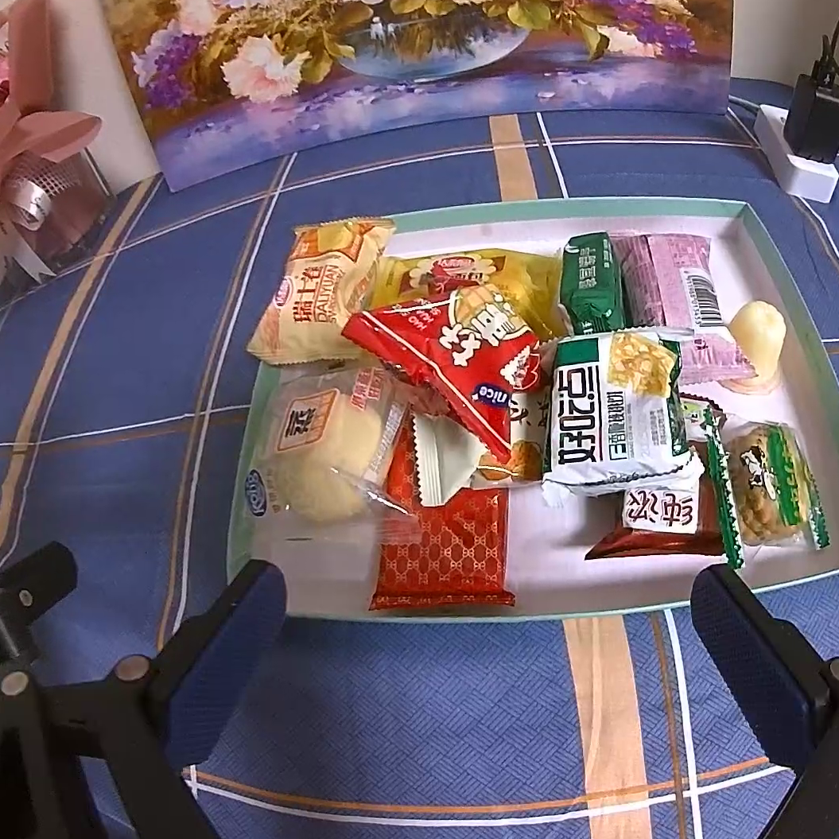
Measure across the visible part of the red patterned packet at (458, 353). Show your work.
True span ≈ 4.1 cm
Opposite edges: (432, 386), (504, 298)
Span in pixels = √((504 - 432)² + (386 - 298)²) = 114 px
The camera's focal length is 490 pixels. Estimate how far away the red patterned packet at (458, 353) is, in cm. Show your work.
Distance from the camera = focal length × true span / span in pixels = 490 × 4.1 / 114 = 17.6 cm
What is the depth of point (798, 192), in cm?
30.7
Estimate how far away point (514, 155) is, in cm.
35.4
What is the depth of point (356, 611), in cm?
20.2
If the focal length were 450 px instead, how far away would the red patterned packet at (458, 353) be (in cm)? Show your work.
Distance from the camera = focal length × true span / span in pixels = 450 × 4.1 / 114 = 16.2 cm
